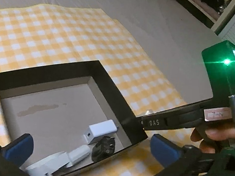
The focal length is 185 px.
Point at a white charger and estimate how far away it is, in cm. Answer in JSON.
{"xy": [100, 130], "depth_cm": 29.7}
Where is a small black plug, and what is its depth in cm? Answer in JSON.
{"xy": [103, 147], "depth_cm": 26.9}
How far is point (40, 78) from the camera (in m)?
0.314
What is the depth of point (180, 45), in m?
0.745
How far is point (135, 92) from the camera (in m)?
0.444
